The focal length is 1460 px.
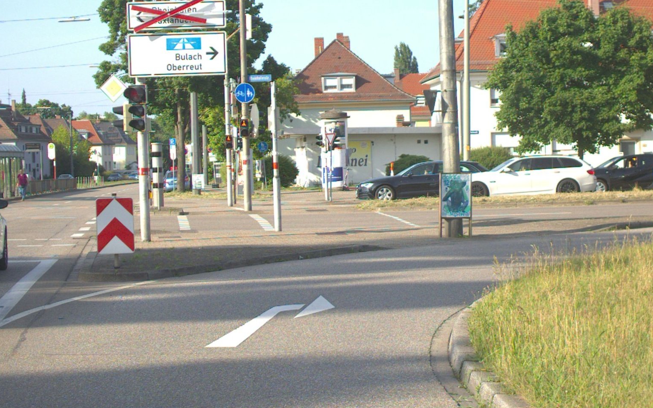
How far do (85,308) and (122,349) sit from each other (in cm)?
352

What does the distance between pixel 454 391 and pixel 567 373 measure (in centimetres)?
122

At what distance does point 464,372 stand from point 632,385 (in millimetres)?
2361

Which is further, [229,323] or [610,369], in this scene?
[229,323]

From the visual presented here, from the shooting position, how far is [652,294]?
1412cm

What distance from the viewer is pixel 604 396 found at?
8.46m

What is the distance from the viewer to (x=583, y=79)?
70.3 metres

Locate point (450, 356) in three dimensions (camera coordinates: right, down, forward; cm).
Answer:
(102, 124, 1199)

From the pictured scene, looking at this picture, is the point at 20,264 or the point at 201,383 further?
the point at 20,264

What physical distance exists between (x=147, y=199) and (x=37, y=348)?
25.2 feet

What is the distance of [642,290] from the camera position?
14771 mm

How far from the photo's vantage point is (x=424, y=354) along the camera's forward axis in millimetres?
11993

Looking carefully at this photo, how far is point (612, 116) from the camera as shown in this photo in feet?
225

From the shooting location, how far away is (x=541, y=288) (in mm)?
14823

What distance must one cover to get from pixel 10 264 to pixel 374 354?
11.1m

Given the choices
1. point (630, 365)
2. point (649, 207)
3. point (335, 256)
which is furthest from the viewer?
point (649, 207)

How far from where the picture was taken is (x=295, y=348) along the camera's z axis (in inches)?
490

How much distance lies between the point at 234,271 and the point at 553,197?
22606 millimetres

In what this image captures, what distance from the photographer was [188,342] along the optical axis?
1297 centimetres

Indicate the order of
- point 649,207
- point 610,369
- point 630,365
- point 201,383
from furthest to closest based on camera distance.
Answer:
point 649,207 → point 201,383 → point 630,365 → point 610,369

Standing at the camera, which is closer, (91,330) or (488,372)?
(488,372)

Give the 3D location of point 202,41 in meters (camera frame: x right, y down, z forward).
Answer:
(-2.47, -3.20, 28.87)

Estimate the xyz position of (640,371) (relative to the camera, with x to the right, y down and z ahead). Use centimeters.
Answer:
(201, 107, 940)
